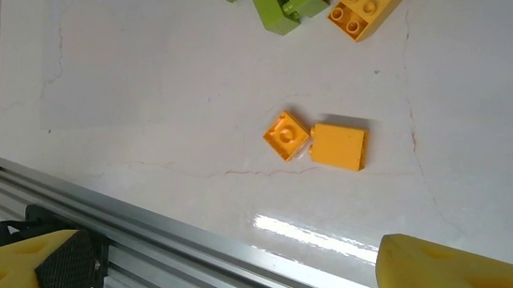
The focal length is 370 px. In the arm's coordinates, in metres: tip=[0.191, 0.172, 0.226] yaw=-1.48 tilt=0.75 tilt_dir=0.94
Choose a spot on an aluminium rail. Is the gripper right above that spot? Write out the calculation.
Aluminium rail: at (211, 239)
Where the gripper would land: (399, 163)
Error right in the picture ≈ -0.178 m
Error up in the picture ≈ -0.093 m
Picture right, in the arm's axes = (cos(yaw), sin(yaw)) = (cos(-1.48), sin(-1.48)) = (0.091, -0.996)
Picture up, in the arm's axes = (-sin(yaw), cos(yaw)) = (0.996, 0.091)
Move = error right · picture right + error up · picture up = -0.178 · (0.091, -0.996) + (-0.093) · (0.996, 0.091) = (-0.109, 0.169) m
Target = tip + move = (0.191, 0.172) + (-0.109, 0.169) = (0.082, 0.341) m
Distance to move = √((-0.109)² + 0.169²) = 0.201 m
Lined up (within 0.02 m)? 0.201 ≥ 0.02, so no
